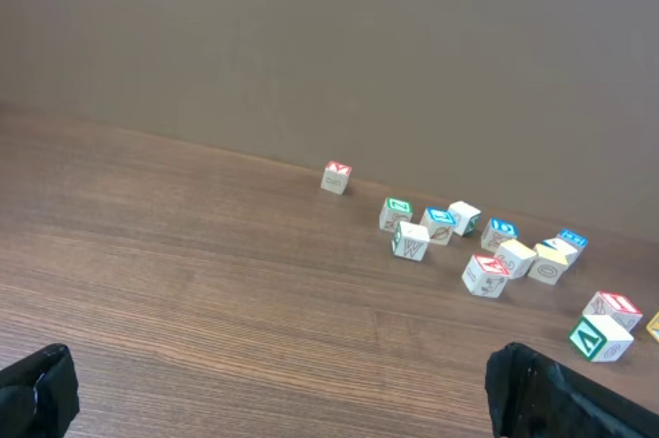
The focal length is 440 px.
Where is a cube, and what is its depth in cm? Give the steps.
Pixel: (602, 339)
Endpoints: (584, 356), (614, 320)
Span in pixels = sqrt((614 - 584)^2 + (356 - 320)^2) = 47 px
Actual span ≈ 4.2 cm
Distance = focal length * actual span / span in pixels = 440 * 4.2 / 47 = 39.3 cm
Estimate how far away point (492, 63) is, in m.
0.543
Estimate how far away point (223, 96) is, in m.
0.593
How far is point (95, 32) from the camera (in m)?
0.565
